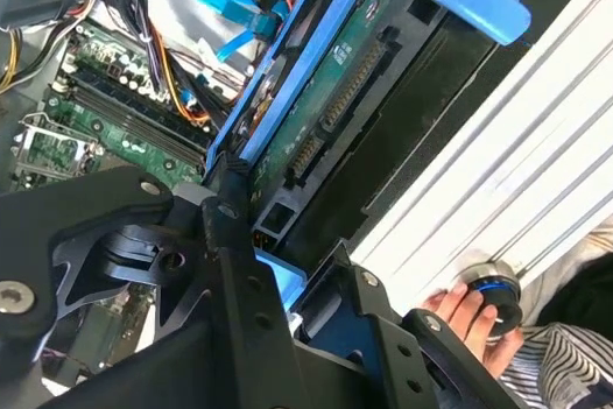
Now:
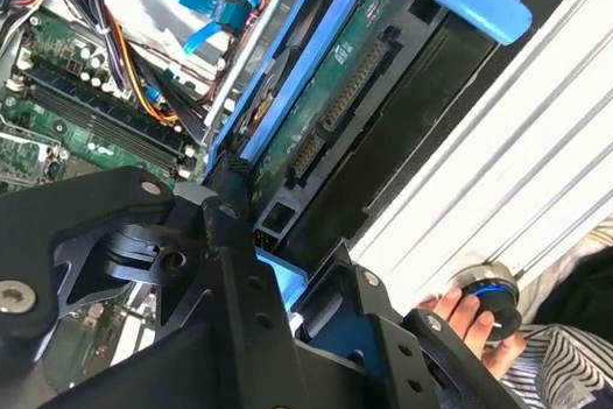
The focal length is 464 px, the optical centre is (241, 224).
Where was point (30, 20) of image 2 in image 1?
[76, 28]
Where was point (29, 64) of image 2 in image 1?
[74, 68]
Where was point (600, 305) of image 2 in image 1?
[601, 309]
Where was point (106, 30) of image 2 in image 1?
[149, 39]
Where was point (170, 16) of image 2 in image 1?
[203, 27]
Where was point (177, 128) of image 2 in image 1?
[206, 129]
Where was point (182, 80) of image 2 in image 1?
[211, 85]
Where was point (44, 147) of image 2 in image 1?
[82, 144]
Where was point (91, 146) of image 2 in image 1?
[125, 143]
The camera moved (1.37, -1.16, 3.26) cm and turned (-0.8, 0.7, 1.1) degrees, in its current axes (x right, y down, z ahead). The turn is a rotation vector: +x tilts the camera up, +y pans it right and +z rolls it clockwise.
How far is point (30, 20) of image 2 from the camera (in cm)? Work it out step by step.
Match in image 1: (76, 28)
Lens distortion: small
With the camera's turn undone = (76, 28) rotated by (0.8, -0.7, -1.1) degrees = (65, 23)
Parallax in x = 65 − 30 = 35 px
Pixels from centre = 65 − 241 = -176 px
Depth = (focal length × move right − pixels from centre × move ahead) / parallax = (464 × 1.37 − (-176) × 3.26) / 35 = (635.68 − (-573.76)) / 35 = 1209.44 / 35 = 34.6 cm
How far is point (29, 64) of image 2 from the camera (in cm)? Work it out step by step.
Match in image 1: (74, 68)
Lens distortion: small
With the camera's turn undone = (74, 68) rotated by (0.8, -0.7, -1.1) degrees = (64, 63)
Parallax in x = 64 − 29 = 35 px
Pixels from centre = 64 − 241 = -177 px
Depth = (focal length × move right − pixels from centre × move ahead) / parallax = (464 × 1.37 − (-177) × 3.26) / 35 = (635.68 − (-577.02)) / 35 = 1212.7 / 35 = 34.6 cm
